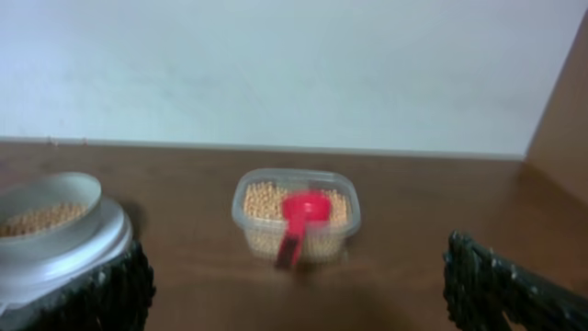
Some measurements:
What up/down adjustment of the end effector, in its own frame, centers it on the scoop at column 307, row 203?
down 13.4 cm
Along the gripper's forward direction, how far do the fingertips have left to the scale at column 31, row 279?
15.5 cm
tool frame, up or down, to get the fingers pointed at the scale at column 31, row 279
down
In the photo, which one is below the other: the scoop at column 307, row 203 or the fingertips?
the fingertips
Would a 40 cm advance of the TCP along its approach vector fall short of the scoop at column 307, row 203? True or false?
false
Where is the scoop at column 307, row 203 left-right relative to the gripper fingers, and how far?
right 1.9 cm
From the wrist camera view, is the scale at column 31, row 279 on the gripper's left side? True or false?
true
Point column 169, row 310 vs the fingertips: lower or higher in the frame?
lower
